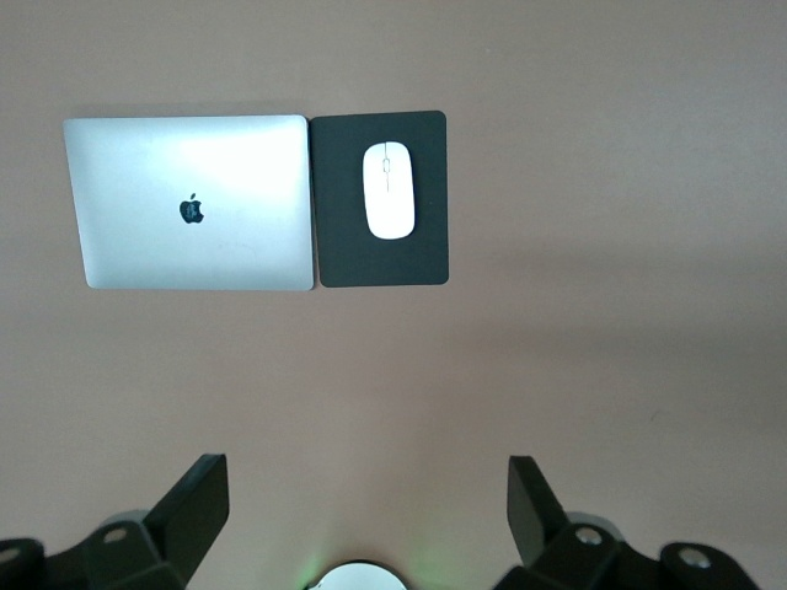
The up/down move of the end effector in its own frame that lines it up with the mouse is 0.147 m up.
